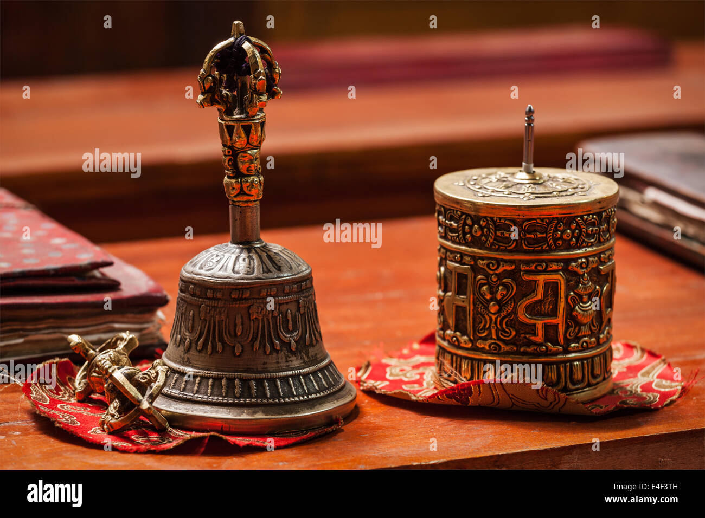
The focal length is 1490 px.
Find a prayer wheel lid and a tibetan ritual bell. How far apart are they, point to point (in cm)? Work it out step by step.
Prayer wheel lid: pixel (525, 187), depth ≈ 65.2 cm
Tibetan ritual bell: pixel (247, 289), depth ≈ 63.0 cm
Gap across the image ≈ 12.8 cm
Depth gap = 65.2 - 63.0 = 2.2 cm
Total distance = √(gap across the image² + depth gap²) = √(12.8² + 2.2²) = 13.0 cm
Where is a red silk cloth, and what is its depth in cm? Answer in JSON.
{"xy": [625, 392], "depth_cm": 68.4}
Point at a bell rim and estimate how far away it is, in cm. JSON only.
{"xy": [260, 414], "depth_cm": 62.6}
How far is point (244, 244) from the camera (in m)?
0.645
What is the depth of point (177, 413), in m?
0.630
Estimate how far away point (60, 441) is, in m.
0.636
